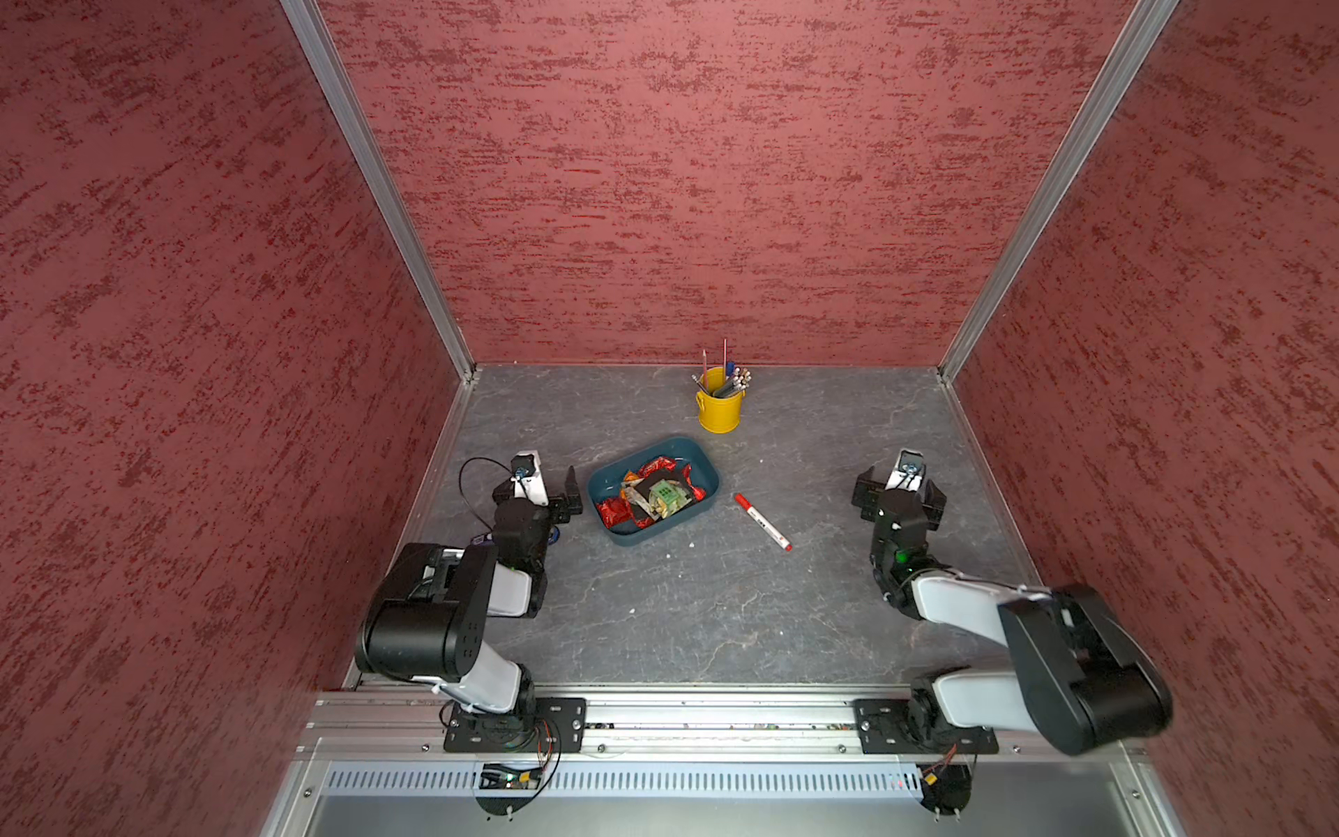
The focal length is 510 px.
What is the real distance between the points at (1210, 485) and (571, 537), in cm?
95.2
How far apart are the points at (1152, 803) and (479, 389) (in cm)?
139.7
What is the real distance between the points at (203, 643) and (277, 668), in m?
0.131
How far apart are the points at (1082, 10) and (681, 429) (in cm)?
93.2
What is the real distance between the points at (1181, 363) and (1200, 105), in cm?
33.8
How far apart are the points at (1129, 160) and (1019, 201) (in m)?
0.183
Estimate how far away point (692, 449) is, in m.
1.010
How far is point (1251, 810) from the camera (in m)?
0.603
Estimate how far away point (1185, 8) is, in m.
0.688
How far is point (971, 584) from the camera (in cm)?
58.2
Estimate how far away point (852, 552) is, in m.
0.943
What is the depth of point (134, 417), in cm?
51.3
